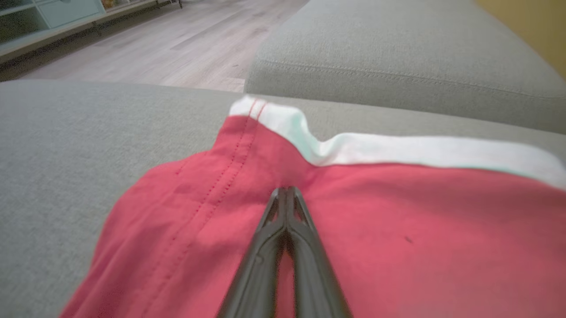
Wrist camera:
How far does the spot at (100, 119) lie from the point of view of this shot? 191 mm or so.
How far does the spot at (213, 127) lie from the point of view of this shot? 175 mm or so.
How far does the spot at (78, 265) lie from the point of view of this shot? 96 mm or so.
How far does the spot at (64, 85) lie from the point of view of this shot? 264 mm or so.
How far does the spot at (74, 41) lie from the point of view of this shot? 1704 mm or so.
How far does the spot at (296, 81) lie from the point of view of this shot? 378 mm or so.
